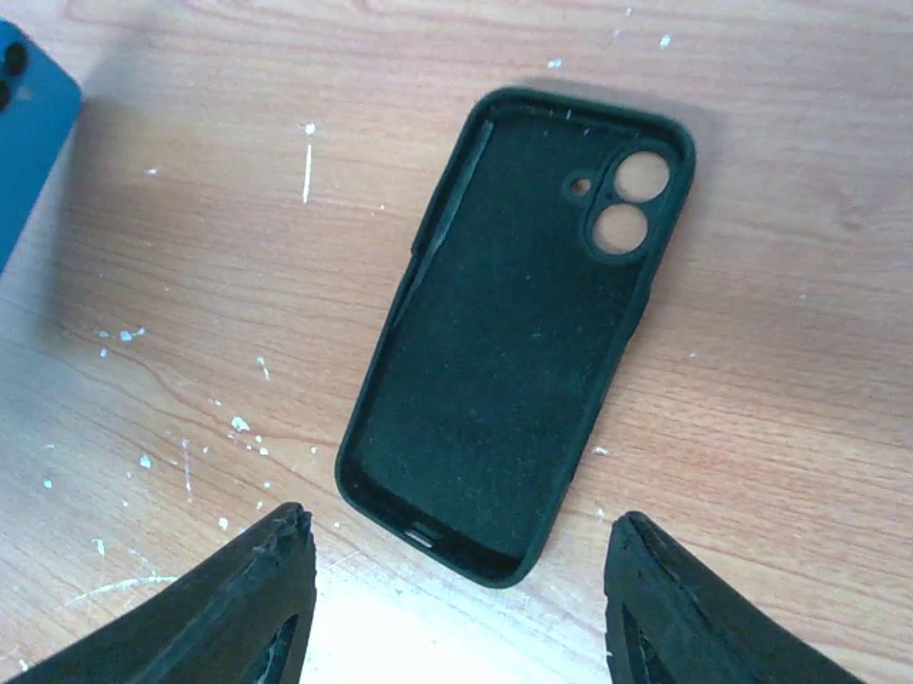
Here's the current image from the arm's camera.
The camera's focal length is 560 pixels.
How far from the camera would you say the black phone case seen at column 511, row 321 is in centimeters?
18.1
Do you know how wide the black phone case seen at column 511, row 321 is in centimeters?
7.6
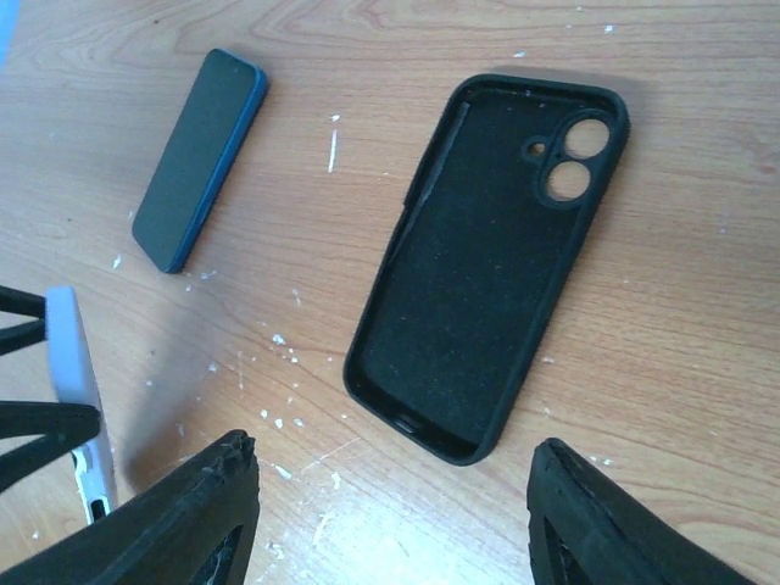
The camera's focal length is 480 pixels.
How far from the camera would you say the phone seen at column 228, row 90 is in centimeters?
30.2
